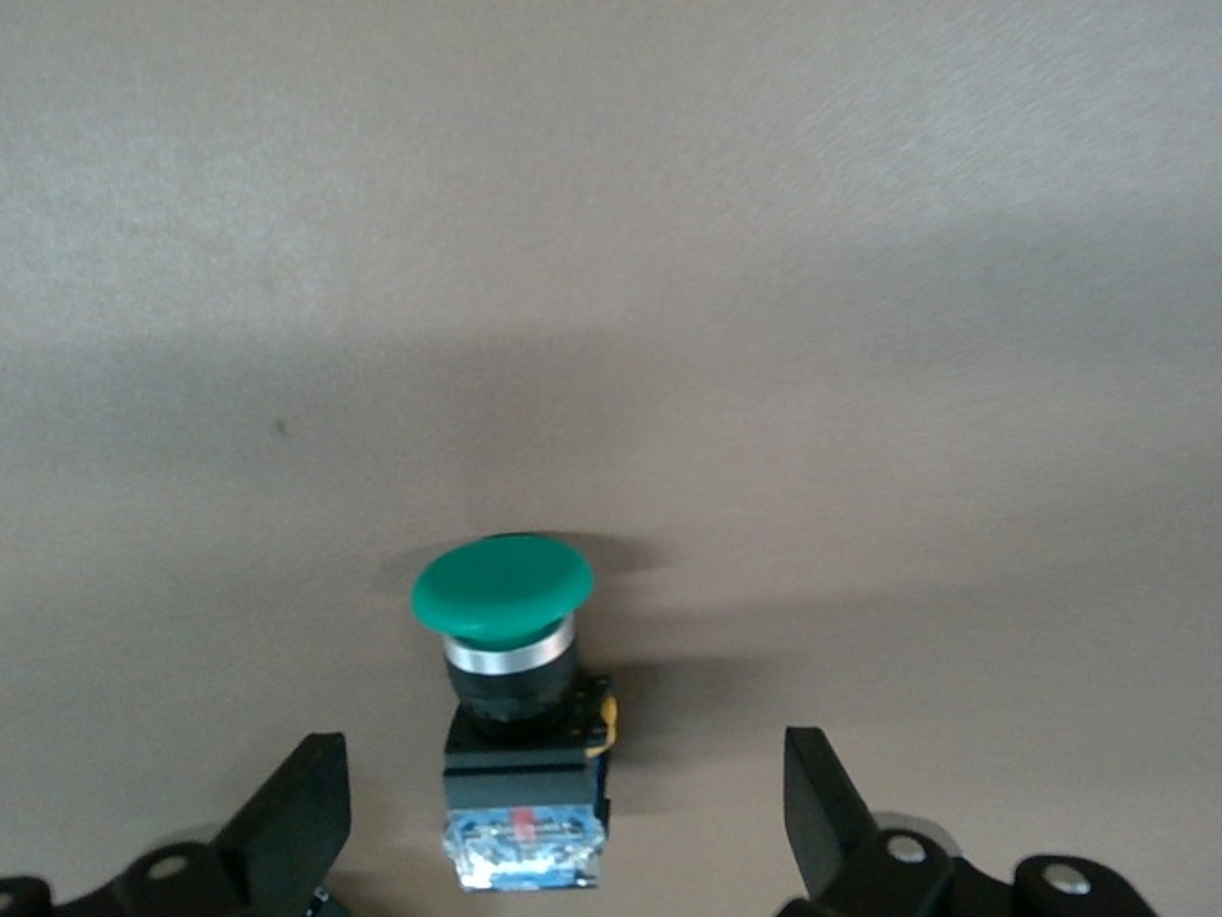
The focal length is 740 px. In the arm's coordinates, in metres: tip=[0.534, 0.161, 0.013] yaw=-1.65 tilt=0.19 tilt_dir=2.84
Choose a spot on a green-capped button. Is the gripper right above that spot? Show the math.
Green-capped button: at (508, 717)
Where the gripper would land: (570, 746)
Offset right in the picture ≈ -0.013 m
Offset up in the picture ≈ 0.009 m
Picture right, in the arm's axes = (cos(yaw), sin(yaw)) = (cos(-1.65), sin(-1.65)) = (-0.079, -0.997)
Picture up, in the arm's axes = (-sin(yaw), cos(yaw)) = (0.997, -0.079)
Move = offset right × picture right + offset up × picture up = -0.013 × (-0.079, -0.997) + 0.009 × (0.997, -0.079) = (0.010, 0.012) m
New position = tip + move = (0.534, 0.161) + (0.010, 0.012) = (0.544, 0.173) m
Distance to move = √(0.010² + 0.012²) = 0.016 m
Lined up (within 0.02 m)? 0.016 < 0.02, so yes
